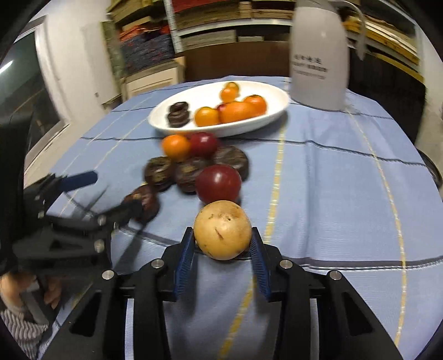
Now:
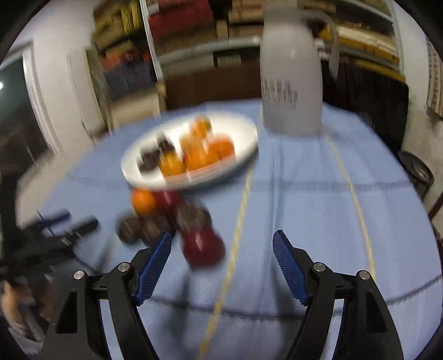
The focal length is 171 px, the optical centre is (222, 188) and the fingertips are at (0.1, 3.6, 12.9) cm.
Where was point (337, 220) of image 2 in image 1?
[365, 180]
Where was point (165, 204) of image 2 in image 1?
[202, 146]
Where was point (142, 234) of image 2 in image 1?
[175, 177]
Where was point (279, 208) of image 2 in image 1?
[315, 160]
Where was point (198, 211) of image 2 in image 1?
[239, 153]
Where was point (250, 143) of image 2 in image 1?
[282, 106]
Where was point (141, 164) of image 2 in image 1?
[170, 118]
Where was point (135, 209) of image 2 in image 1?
[166, 153]
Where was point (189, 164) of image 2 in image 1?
[223, 117]
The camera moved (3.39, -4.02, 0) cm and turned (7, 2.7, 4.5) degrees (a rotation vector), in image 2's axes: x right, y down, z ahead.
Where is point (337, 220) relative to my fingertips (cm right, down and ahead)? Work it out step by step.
Same point in image 1: (365, 180)
Lens distortion: too large to triangulate
Estimated depth: about 16.3 cm
Right of the camera: about 13.4 cm
Down from the camera: about 3.7 cm
From the fingertips = (right, down, depth) - fingertips = (13.4, 3.7, 16.3) - (0.1, 3.6, 12.9) = (13.3, 0.1, 3.4) cm
Between the fingers? no
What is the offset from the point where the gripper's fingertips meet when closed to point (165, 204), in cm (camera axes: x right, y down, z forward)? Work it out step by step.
Same point in image 1: (202, 146)
Lens distortion: small
Without the rotation = (202, 146) rotated by (-7, -2.7, -4.5) degrees = (192, 169)
Parallax in y = 169 - 204 = -35 px
Pixels from centre = 169 - 188 = -19 px
Depth = (focal length * move down - pixels from centre * move ahead) / parallax = (171 * (-4.02) - (-19) * 0) / (-35) = (-687.42 - 0) / (-35) = -687.42 / (-35) = 19.6 cm
Right of the camera: about -6.8 cm
Down from the camera: about 1.8 cm
From the fingertips = (right, down, depth) - fingertips = (-6.8, 1.8, 19.6) - (0.1, 3.6, 12.9) = (-6.9, -1.8, 6.7) cm
Between the fingers? no
